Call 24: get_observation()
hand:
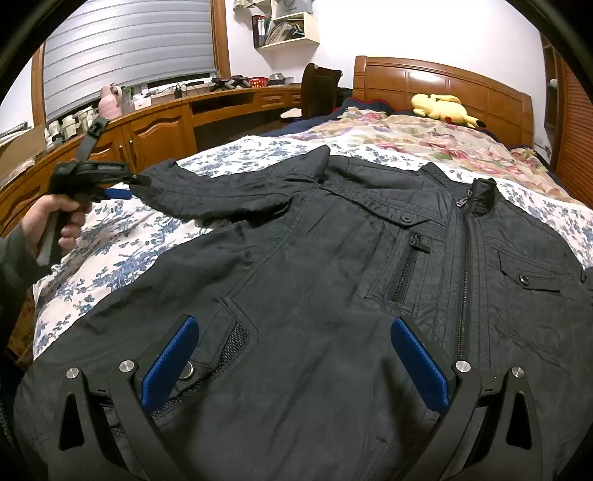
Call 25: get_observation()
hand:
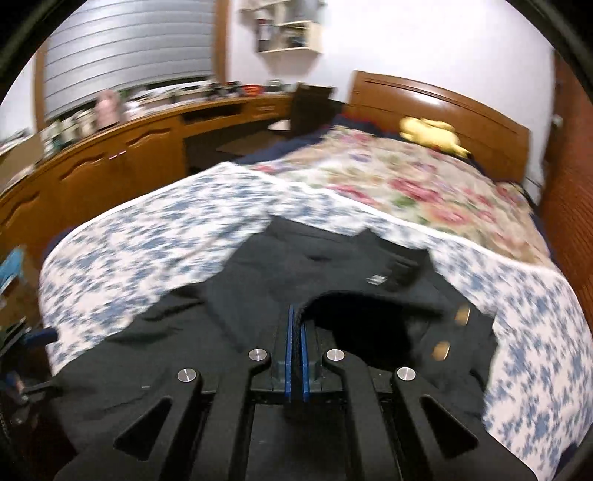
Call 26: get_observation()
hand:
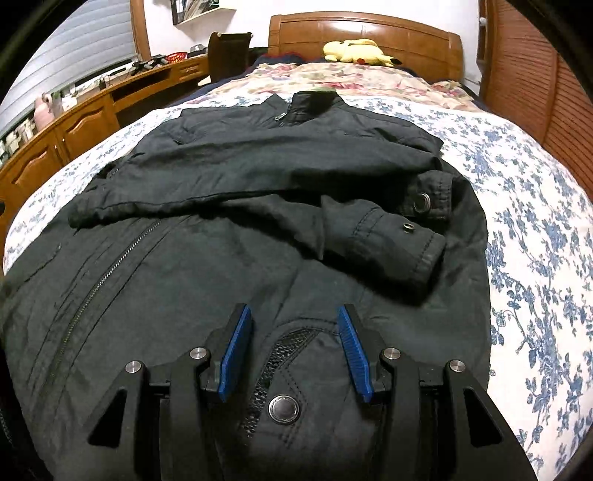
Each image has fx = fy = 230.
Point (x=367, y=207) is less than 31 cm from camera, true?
Yes.
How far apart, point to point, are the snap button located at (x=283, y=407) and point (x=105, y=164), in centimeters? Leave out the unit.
55.0
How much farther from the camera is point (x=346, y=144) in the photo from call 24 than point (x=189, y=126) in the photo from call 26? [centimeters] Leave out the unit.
39.4
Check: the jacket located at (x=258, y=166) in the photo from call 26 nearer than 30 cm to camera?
Yes.
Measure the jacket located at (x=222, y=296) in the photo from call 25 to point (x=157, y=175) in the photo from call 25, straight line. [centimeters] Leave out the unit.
100.8
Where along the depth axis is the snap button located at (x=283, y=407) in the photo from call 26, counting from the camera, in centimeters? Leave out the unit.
8.0
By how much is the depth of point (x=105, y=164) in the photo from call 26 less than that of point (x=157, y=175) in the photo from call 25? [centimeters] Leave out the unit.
63.2
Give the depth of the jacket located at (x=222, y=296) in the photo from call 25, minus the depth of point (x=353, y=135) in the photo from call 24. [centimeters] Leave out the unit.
-54.8
